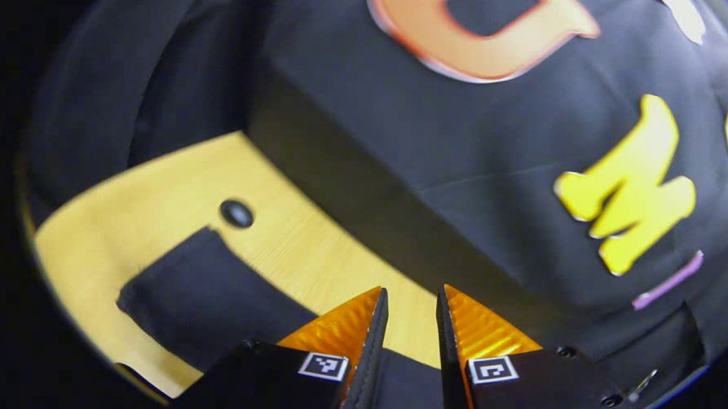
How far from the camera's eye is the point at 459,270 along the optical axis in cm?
45.1

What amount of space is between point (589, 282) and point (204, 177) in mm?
767

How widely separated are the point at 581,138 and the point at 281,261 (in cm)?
48.4

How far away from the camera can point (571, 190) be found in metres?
0.313

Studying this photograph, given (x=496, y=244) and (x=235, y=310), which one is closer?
(x=235, y=310)

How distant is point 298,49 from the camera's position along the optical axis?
1.050 feet

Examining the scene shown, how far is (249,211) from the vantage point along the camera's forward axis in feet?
1.233

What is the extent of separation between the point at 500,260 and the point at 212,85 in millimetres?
668

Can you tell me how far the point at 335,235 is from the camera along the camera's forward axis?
0.472m

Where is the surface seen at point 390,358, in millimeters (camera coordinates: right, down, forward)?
(25, 257, 323)

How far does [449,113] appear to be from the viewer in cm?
31.3

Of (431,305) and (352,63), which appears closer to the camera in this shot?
(352,63)

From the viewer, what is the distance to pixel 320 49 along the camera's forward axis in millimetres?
311

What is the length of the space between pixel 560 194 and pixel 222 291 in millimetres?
490

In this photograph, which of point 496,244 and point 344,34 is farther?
point 496,244

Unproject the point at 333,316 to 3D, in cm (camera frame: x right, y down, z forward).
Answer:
(-1.7, 5.8, 11.0)

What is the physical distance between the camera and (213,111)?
1.464 feet

